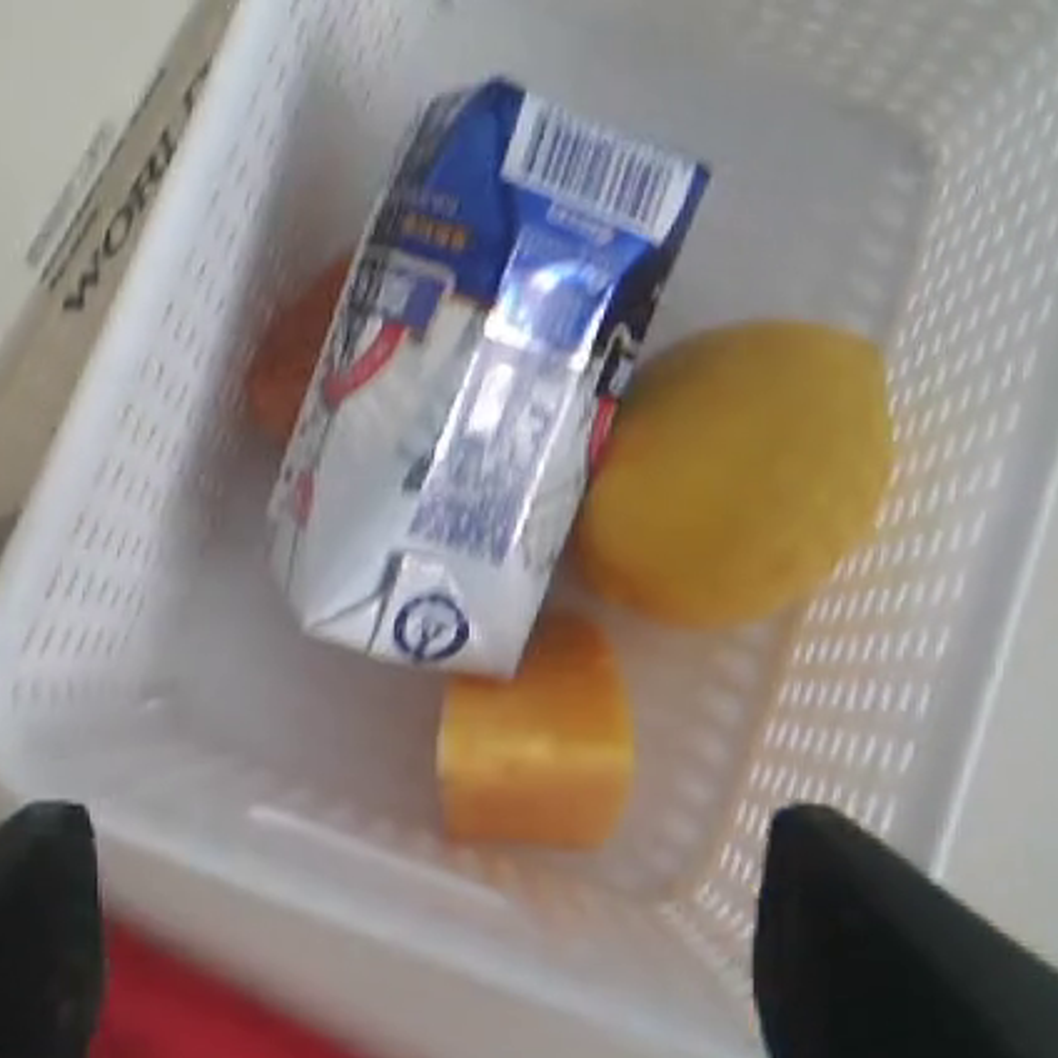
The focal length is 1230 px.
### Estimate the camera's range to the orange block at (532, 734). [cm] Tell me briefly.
Looks like 21.3 cm.

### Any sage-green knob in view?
No.

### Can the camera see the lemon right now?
Yes.

